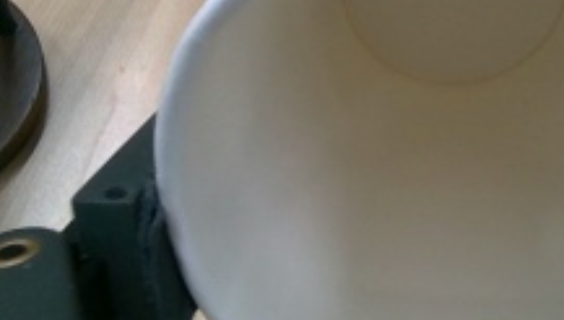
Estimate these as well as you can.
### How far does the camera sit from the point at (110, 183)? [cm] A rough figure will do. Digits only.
7

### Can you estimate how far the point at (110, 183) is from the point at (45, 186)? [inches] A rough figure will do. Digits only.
6

